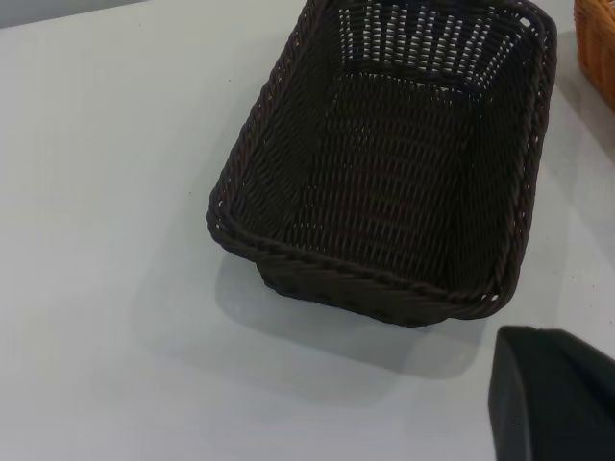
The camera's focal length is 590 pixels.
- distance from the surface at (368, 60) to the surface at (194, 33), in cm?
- 20.3cm
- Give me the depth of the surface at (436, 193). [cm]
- 50.3cm
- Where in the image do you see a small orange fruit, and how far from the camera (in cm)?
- can't see any small orange fruit
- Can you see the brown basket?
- yes
